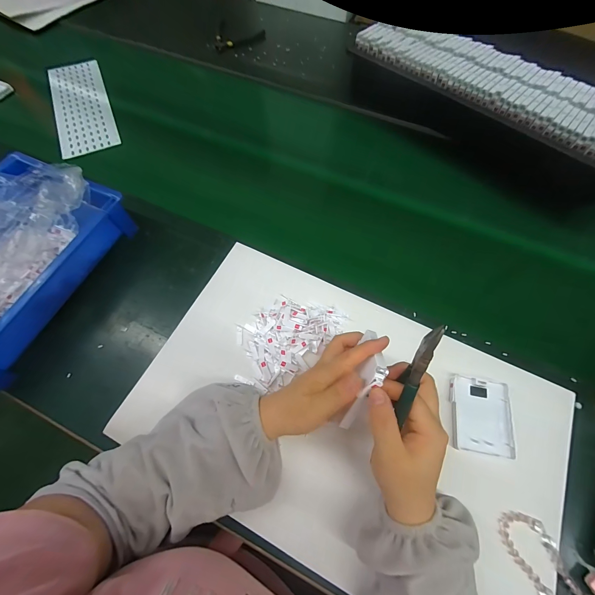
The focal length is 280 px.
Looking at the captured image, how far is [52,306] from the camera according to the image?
37.4 cm

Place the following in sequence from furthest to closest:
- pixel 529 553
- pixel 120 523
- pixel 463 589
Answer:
pixel 529 553, pixel 120 523, pixel 463 589

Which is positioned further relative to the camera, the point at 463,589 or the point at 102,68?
the point at 102,68

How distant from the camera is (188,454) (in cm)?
26.5

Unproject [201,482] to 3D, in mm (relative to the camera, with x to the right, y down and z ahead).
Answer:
(-91, 175, 263)

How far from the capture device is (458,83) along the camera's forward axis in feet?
1.583

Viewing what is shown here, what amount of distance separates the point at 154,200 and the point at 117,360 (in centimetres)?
35.5

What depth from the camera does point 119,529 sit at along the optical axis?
245mm

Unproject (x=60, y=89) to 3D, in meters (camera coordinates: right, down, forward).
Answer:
(-0.516, -0.454, 0.607)

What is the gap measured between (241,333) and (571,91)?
0.670m

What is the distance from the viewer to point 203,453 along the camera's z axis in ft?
0.876

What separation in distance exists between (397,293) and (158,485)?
0.662 meters

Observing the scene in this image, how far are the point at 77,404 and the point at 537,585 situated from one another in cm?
54.4

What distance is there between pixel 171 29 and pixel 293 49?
45.9 cm

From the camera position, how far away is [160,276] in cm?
42.0

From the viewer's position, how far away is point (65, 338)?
0.387m

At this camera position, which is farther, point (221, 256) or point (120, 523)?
point (221, 256)

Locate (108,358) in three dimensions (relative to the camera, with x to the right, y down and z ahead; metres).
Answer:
(-0.254, 0.082, 0.374)

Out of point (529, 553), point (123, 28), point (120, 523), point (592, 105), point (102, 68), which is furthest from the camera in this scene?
point (123, 28)

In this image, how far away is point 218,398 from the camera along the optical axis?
284mm

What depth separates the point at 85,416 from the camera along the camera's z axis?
1.130ft

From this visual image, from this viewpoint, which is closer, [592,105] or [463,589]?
[463,589]

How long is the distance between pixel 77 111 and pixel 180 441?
2.305ft
